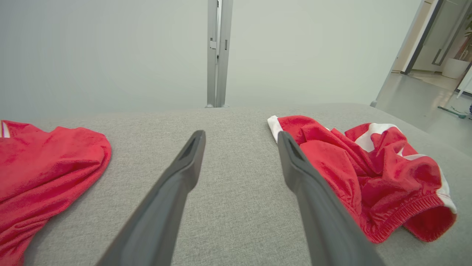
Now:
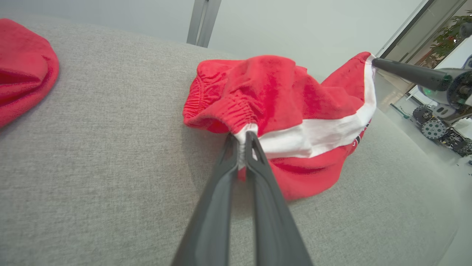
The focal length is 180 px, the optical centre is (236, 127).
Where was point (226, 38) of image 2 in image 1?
[238, 91]
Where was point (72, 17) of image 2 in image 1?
[121, 106]
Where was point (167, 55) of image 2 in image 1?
[184, 124]
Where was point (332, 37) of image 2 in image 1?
[338, 64]
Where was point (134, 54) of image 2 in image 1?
[160, 129]
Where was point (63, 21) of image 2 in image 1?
[113, 115]
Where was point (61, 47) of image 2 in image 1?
[112, 136]
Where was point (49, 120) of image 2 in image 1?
[106, 188]
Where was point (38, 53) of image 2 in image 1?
[99, 144]
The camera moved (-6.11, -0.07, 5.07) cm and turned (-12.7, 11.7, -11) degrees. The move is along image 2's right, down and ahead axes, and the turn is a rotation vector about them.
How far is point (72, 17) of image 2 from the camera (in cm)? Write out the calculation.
In image 1: (121, 106)
Lens distortion: too large to triangulate
Depth by eye ≈ 48.6 cm
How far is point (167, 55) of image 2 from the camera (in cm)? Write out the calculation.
In image 1: (184, 124)
Lens distortion: small
Corrected for the turn = (184, 124) rotated by (12.7, -11.7, 11) degrees = (144, 66)
Disparity in x = 144 - 167 = -23 px
Pixels from centre = 144 - 236 = -92 px
Depth = (focal length · move right - pixels from centre · move ahead) / disparity = (180 · (-6.11) - (-92) · 5.07) / (-23) = (-1099.8 - (-466.44)) / (-23) = -633.36 / (-23) = 27.5 cm
